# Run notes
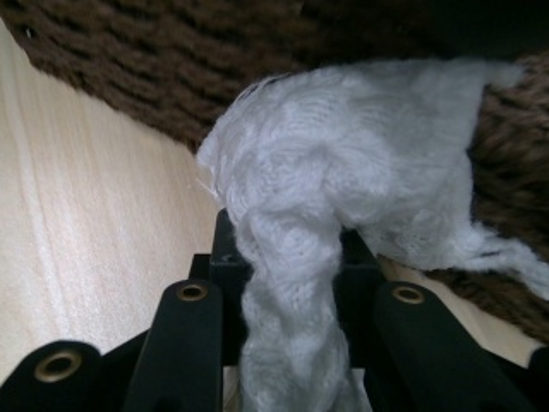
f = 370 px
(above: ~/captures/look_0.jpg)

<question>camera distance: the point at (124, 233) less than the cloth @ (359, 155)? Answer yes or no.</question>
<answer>No</answer>
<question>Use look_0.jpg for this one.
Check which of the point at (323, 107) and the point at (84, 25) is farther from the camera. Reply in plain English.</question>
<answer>Between the point at (84, 25) and the point at (323, 107), the one that lies farther from the camera is the point at (84, 25).</answer>
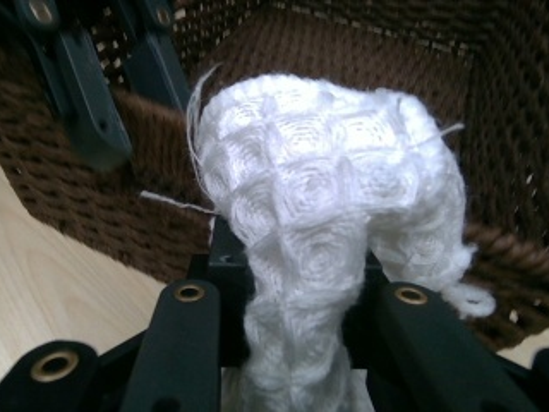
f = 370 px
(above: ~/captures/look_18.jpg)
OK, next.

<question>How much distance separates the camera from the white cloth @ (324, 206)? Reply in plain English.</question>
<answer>The camera is separated from the white cloth @ (324, 206) by 0.067 m.</answer>
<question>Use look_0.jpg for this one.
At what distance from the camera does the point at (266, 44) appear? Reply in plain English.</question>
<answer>Seen from the camera, the point at (266, 44) lies at a depth of 0.080 m.</answer>
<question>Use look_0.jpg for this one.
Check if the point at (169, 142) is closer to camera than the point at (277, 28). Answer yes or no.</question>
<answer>No</answer>
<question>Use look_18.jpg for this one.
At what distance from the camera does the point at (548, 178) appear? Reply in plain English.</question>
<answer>The z-distance from the camera to the point at (548, 178) is 0.176 m.</answer>
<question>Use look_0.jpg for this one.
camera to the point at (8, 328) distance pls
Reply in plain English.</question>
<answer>The distance from the camera to the point at (8, 328) comes out to 0.106 m.</answer>
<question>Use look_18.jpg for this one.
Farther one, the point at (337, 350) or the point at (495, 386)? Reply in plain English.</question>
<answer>Of the point at (337, 350) and the point at (495, 386), the more remote from the camera is the point at (337, 350).</answer>
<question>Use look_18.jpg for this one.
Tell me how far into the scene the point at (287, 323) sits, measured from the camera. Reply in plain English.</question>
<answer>The range from the camera to the point at (287, 323) is 0.069 m.</answer>
